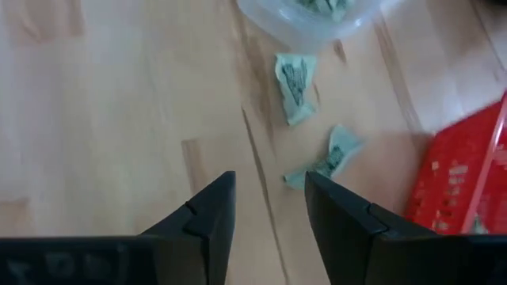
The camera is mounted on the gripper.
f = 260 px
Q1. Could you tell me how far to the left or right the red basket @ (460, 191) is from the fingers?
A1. right 10.3 centimetres

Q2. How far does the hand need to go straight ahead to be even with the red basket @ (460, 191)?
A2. 2.5 centimetres

